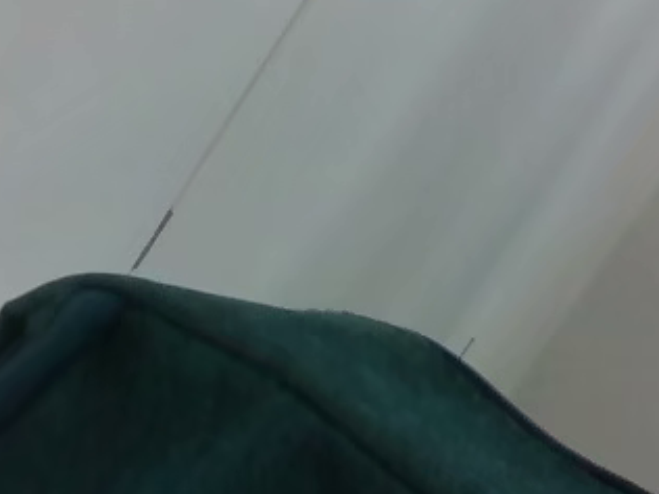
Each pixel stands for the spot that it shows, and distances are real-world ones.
| straight-line distance point (234, 190) to point (163, 138) | 10.7 centimeters. |
| distance from point (313, 146) to point (505, 328) | 75.5 centimeters. |
| point-to-point distance point (174, 99)–point (436, 80) | 31.8 centimeters. |
| distance camera to point (174, 99) | 70.2 centimeters. |
| greater camera distance (point (436, 80), point (163, 138)) | Point (436, 80). |
| point (313, 146) depth | 87.0 centimeters. |
| point (234, 190) camera range | 81.6 centimeters. |
| camera range to point (505, 328) | 156.9 centimeters. |
